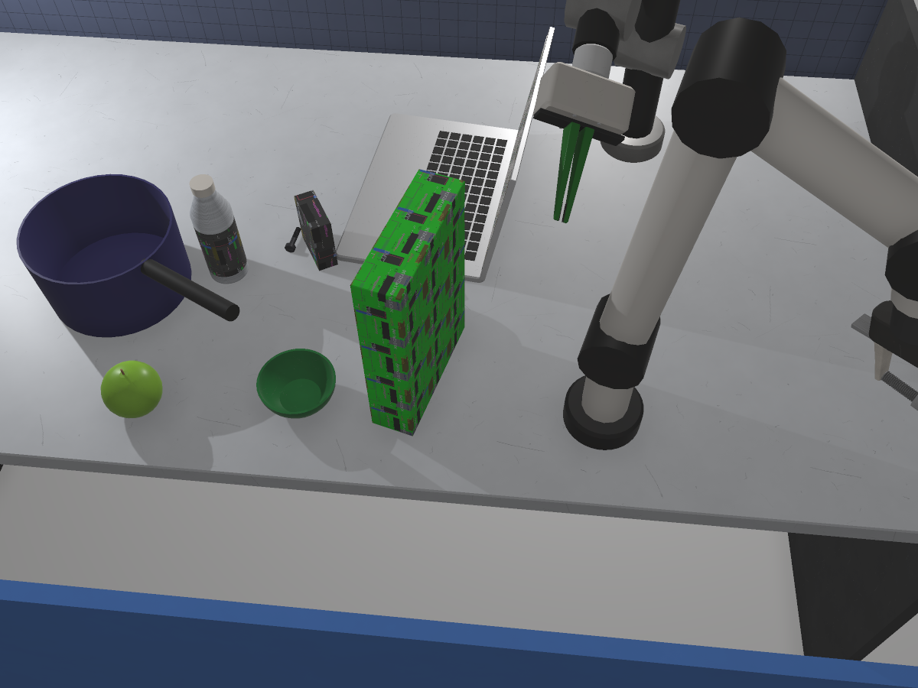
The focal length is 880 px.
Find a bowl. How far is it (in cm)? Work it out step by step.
Location: (296, 383)
Endpoints: (256, 383), (335, 383)
Span in the image = 335 - 256 = 79 px
Physical span ≈ 9.9 cm
Distance = focal length * physical span / span in the image = 880 * 9.9 / 79 = 110.3 cm
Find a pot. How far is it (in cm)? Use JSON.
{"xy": [108, 245], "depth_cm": 129.3}
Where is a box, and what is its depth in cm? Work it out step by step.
Location: (316, 230)
Endpoints: (308, 191), (325, 268)
Span in the image = sqrt((325 - 308)^2 + (268 - 191)^2) = 79 px
Physical span ≈ 11.0 cm
Distance = focal length * physical span / span in the image = 880 * 11.0 / 79 = 122.5 cm
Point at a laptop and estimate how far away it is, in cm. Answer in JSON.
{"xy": [447, 157], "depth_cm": 139.0}
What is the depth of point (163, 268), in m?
1.111
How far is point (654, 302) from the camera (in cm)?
88.1
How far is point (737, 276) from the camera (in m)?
1.258
